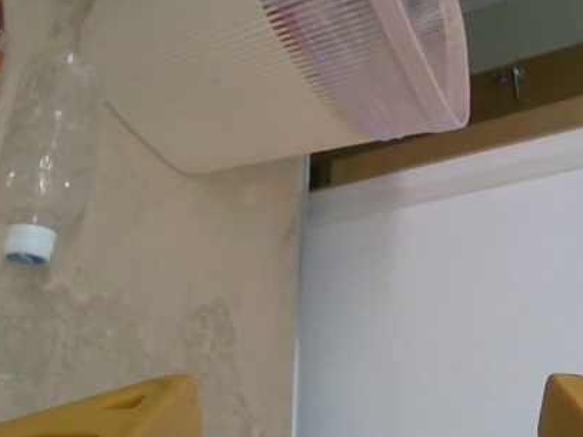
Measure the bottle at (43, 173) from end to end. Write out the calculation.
Real span: about 16.2 cm
Edge pixels: (31, 263), (60, 52)
Span in pixels = sqrt((60 - 31)^2 + (263 - 52)^2) = 213 px
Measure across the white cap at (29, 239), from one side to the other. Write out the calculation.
Real span: about 2.6 cm
Edge pixels: (26, 263), (32, 226)
Span in pixels = sqrt((32 - 26)^2 + (263 - 226)^2) = 37 px
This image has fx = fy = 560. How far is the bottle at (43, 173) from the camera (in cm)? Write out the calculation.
Distance = focal length * real span / span in pixels = 560 * 16.2 / 213 = 42.6 cm
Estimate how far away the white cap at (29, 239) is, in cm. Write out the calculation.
Distance = focal length * real span / span in pixels = 560 * 2.6 / 37 = 39.4 cm
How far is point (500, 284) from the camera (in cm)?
75.0
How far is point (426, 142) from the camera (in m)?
0.90
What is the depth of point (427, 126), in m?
0.50
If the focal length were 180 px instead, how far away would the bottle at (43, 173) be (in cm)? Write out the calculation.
Distance = focal length * real span / span in pixels = 180 * 16.2 / 213 = 13.7 cm
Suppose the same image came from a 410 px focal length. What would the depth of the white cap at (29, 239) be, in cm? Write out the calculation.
Distance = focal length * real span / span in pixels = 410 * 2.6 / 37 = 28.8 cm
